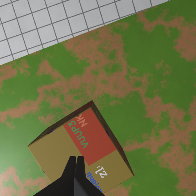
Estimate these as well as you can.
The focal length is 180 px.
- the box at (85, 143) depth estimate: 0.151 meters
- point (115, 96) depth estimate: 0.216 meters
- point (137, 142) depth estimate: 0.220 meters
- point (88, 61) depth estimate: 0.212 meters
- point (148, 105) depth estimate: 0.217 meters
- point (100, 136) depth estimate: 0.151 meters
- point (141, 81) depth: 0.215 meters
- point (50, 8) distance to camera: 0.207 meters
